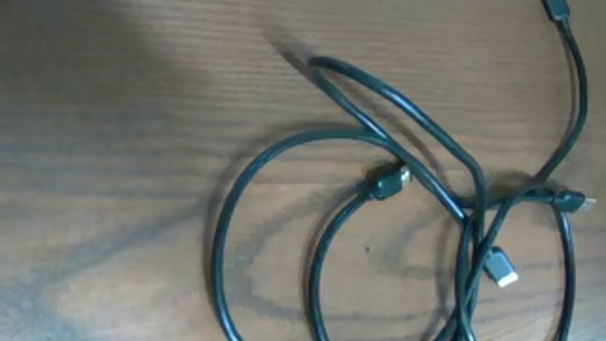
closer to viewer pixel (x=459, y=14) vs pixel (x=266, y=201):
pixel (x=266, y=201)
Euclidean pixel (x=144, y=258)–pixel (x=266, y=201) (cm):
6.9
pixel (x=275, y=169) z-depth (cm):
32.4
which farther pixel (x=519, y=228) or pixel (x=101, y=17):
pixel (x=519, y=228)
estimated 3D distance, pixel (x=434, y=288) to pixel (x=519, y=228) (cm):
8.8
nearer item, pixel (x=434, y=288) vs pixel (x=144, y=258):
pixel (x=144, y=258)
